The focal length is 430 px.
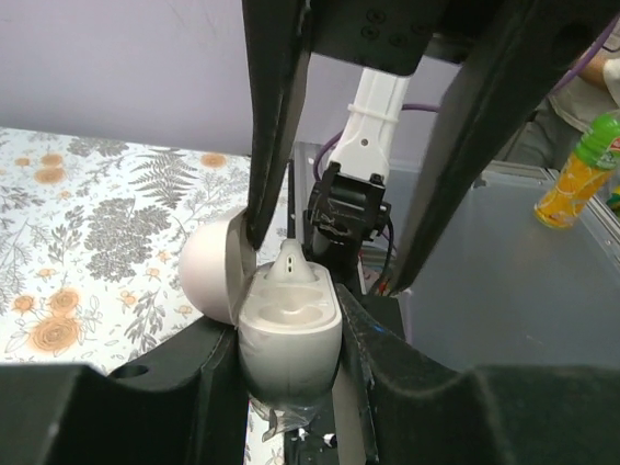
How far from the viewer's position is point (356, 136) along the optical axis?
43.9 centimetres

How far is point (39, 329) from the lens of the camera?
0.42m

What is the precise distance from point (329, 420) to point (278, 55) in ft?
1.23

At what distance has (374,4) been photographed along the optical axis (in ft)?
0.44

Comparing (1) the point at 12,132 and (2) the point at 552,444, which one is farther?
(1) the point at 12,132

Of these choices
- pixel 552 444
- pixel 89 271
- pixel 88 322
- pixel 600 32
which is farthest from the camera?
pixel 89 271

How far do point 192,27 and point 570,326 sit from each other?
2.179 feet

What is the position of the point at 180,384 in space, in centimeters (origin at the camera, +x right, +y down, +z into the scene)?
(-1.9, 2.2, 6.1)

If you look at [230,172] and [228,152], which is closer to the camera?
[230,172]

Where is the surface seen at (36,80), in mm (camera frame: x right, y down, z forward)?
(-433, -241, 663)

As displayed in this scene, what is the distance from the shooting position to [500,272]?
2.016 feet

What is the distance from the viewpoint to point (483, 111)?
10.9 cm

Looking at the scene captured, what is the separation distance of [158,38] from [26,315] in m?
0.43

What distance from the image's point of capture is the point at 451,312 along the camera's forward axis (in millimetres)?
541

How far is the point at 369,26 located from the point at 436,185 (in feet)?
0.20

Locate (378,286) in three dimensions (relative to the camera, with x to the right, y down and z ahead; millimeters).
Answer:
(85, 68, 541)

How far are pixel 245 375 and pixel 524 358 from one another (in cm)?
50.2

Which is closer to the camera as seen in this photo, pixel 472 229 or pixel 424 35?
pixel 424 35

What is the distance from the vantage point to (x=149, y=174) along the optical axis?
641 millimetres

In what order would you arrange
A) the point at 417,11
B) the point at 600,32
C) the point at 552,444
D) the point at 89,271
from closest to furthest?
the point at 552,444, the point at 600,32, the point at 417,11, the point at 89,271

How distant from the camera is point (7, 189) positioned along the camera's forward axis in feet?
1.85

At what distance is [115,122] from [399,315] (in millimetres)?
557

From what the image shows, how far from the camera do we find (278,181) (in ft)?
0.43
